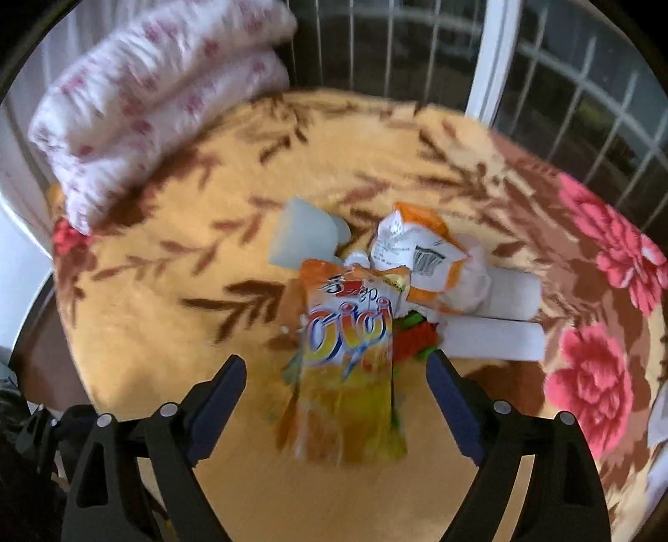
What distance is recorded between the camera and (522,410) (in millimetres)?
176

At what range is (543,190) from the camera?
11.76 inches

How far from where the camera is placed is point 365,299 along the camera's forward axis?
6.34 inches

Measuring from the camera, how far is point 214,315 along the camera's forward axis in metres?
0.22

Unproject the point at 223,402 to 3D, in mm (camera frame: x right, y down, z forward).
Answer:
(-43, 43, 84)

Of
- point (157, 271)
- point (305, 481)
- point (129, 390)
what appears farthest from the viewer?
point (157, 271)

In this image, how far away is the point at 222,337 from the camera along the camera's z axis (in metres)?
0.21

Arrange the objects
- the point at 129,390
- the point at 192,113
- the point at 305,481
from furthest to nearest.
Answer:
the point at 192,113
the point at 129,390
the point at 305,481

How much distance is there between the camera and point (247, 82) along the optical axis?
377 millimetres

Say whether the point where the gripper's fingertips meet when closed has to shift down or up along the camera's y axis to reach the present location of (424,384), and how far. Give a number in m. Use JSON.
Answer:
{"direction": "down", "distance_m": 0.045}

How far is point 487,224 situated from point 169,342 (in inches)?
14.56

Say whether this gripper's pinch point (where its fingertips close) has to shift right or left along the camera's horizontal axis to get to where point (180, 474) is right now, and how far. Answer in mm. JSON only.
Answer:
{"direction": "left", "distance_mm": 41}

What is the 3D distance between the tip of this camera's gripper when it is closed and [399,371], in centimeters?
9.7

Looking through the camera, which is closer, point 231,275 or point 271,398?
point 271,398

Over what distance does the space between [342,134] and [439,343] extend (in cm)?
34.0

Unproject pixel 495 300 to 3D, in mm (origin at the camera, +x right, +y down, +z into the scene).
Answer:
(131, 10, 182)

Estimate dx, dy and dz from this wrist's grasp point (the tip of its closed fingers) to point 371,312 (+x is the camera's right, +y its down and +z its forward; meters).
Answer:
(0.021, -0.022, 0.028)

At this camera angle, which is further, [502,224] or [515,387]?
[502,224]

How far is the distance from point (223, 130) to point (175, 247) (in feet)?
0.85

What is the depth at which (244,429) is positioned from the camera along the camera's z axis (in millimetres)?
166

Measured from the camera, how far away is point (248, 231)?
265 mm

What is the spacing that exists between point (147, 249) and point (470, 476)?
0.43m

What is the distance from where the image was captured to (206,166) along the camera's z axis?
32.5 cm

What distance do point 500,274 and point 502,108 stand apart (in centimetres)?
48.9

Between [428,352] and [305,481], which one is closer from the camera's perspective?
[305,481]

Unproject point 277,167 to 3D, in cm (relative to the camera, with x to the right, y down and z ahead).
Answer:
(-7.9, -16.5, 31.4)

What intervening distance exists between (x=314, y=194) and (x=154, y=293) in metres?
0.21
